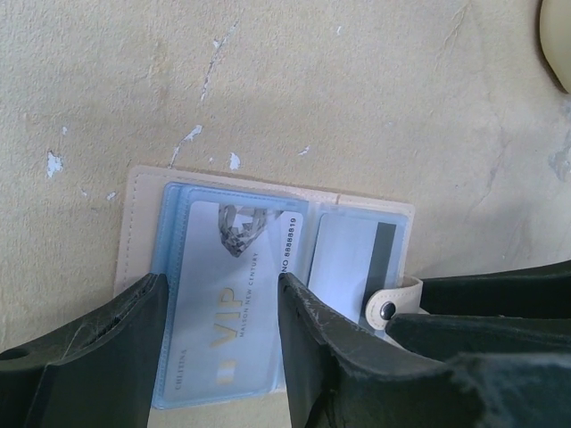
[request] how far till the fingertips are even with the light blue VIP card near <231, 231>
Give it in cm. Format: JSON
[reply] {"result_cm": 2.6}
